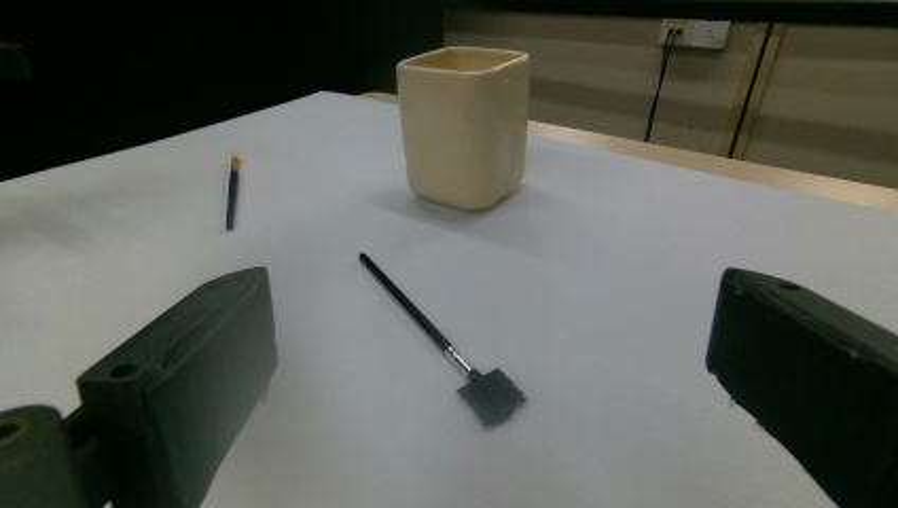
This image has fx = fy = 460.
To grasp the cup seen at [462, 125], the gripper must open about 9.6 cm.
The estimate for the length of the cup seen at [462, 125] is 13.7 cm.
